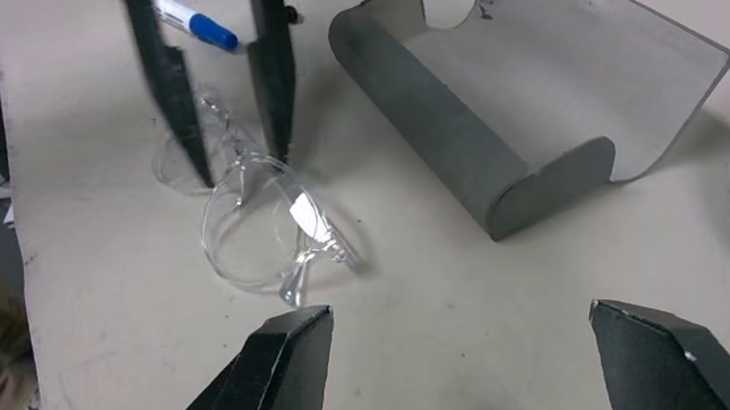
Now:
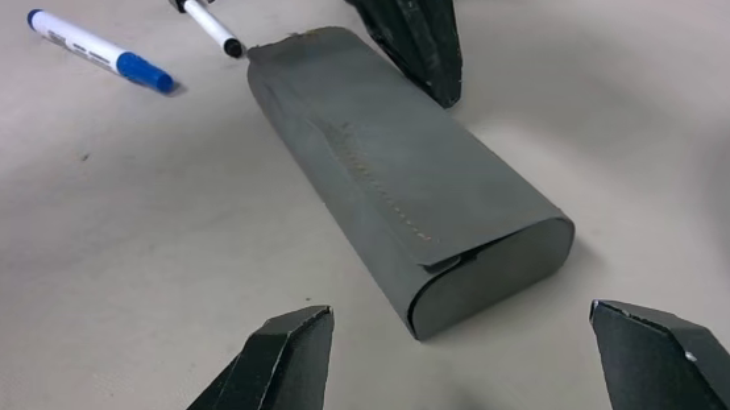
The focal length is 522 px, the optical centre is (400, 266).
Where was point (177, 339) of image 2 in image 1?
[265, 283]
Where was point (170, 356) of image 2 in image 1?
[260, 297]
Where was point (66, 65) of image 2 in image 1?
hidden
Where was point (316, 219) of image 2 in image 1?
[385, 181]
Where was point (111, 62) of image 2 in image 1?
[184, 22]
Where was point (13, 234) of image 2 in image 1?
[107, 182]
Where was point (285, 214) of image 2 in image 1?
[356, 175]
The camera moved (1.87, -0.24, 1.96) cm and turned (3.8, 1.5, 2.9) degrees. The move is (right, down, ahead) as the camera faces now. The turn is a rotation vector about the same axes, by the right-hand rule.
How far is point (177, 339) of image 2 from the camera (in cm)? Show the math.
In image 1: (265, 283)
Lens distortion: small
With the camera's turn undone = (265, 283) rotated by (-3.8, -1.5, -2.9) degrees = (252, 325)
Shift in x = 252 − 177 = 75 px
Pixels from centre = 252 − 400 = -148 px
Depth = (focal length × move right − pixels from centre × move ahead) ÷ shift = (522 × 1.87 − (-148) × 1.96) ÷ 75 = (976.14 − (-290.08)) ÷ 75 = 1266.22 ÷ 75 = 16.9 cm
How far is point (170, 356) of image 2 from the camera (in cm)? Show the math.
In image 1: (260, 297)
Lens distortion: small
With the camera's turn undone = (260, 297) rotated by (-3.8, -1.5, -2.9) degrees = (247, 340)
Shift in x = 247 − 170 = 77 px
Pixels from centre = 247 − 400 = -153 px
Depth = (focal length × move right − pixels from centre × move ahead) ÷ shift = (522 × 1.87 − (-153) × 1.96) ÷ 77 = (976.14 − (-299.88)) ÷ 77 = 1276.02 ÷ 77 = 16.6 cm
